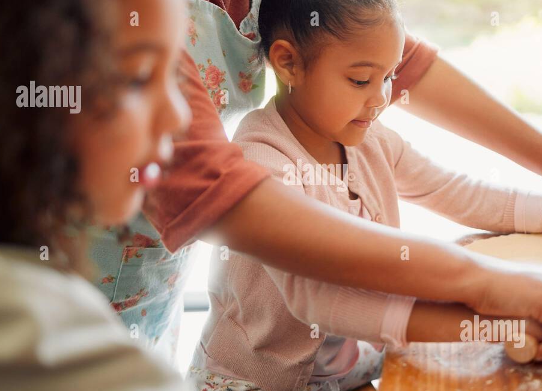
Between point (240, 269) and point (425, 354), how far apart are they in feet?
1.08

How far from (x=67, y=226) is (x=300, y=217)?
0.29 m

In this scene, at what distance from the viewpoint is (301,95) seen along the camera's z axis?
45.0 inches

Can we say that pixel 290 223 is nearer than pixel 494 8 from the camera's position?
Yes

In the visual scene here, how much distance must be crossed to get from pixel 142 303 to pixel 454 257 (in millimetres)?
564

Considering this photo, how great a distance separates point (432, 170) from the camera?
1285 millimetres

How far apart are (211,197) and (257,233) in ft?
0.22

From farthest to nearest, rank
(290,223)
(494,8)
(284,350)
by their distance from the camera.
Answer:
(494,8), (284,350), (290,223)

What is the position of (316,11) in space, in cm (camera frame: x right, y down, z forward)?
(7, -29, 110)

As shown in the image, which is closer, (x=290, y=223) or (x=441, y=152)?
(x=290, y=223)

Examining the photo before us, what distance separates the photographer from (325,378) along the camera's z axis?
1.09 metres

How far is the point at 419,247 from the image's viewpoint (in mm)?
809

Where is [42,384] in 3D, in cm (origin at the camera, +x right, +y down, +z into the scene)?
(-14, 12, 45)

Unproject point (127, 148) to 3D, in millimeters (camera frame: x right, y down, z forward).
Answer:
(-107, -35, 524)

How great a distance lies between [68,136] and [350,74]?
0.67m

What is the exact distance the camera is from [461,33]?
7.15 ft

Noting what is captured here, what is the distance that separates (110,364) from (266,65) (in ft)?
2.77

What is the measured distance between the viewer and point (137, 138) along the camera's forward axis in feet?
1.73

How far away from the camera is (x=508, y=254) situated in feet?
3.64

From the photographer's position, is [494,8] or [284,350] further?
[494,8]

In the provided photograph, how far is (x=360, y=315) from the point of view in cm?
83

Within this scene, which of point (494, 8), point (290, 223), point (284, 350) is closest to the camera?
point (290, 223)

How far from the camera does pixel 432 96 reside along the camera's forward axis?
4.13ft
